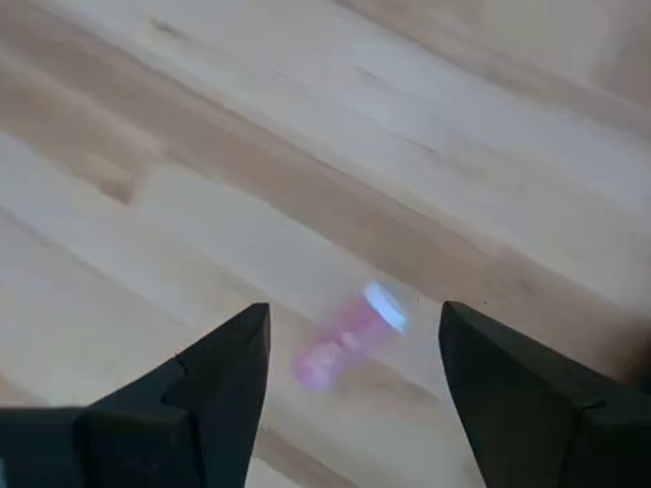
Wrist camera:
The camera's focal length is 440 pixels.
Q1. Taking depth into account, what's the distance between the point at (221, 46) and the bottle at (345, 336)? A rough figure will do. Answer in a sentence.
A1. The direct distance between the point at (221, 46) and the bottle at (345, 336) works out to 18 cm.

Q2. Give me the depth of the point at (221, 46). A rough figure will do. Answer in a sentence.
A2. The scene depth at the point at (221, 46) is 25 cm.

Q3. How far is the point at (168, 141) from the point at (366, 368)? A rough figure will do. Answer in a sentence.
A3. Between the point at (168, 141) and the point at (366, 368), the distance is 17 cm.

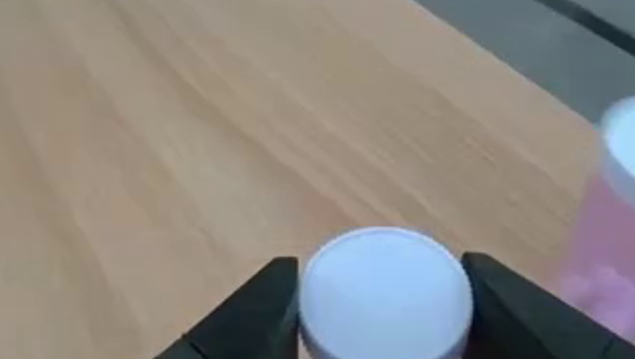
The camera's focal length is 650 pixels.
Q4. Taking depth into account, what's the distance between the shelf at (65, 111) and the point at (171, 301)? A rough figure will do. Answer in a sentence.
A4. The direct distance between the shelf at (65, 111) and the point at (171, 301) works out to 9 cm.

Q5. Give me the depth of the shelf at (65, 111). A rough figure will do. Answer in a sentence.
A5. The scene depth at the shelf at (65, 111) is 23 cm.

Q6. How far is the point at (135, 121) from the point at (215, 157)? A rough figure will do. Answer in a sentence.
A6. Between the point at (135, 121) and the point at (215, 157), the distance is 3 cm.

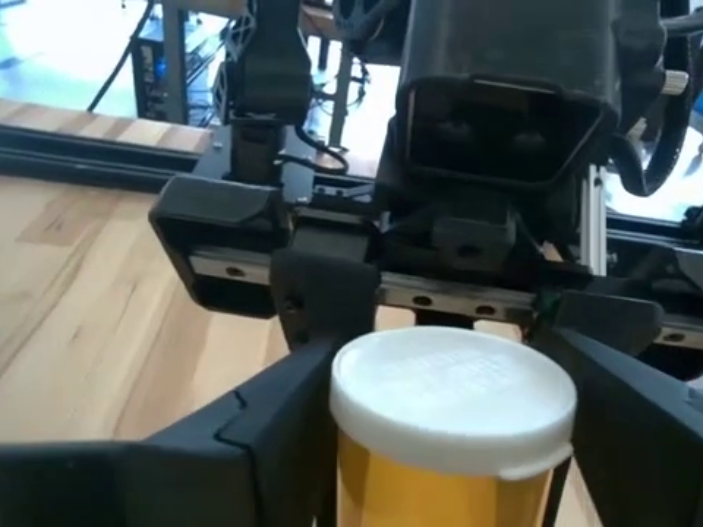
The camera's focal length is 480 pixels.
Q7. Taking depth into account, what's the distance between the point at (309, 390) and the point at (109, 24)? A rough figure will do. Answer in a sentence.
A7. The direct distance between the point at (309, 390) and the point at (109, 24) works out to 453 cm.

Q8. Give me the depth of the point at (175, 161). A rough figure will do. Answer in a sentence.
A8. The scene depth at the point at (175, 161) is 55 cm.

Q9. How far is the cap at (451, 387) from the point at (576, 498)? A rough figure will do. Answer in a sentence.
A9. Between the cap at (451, 387) and the point at (576, 498), the distance is 28 cm.

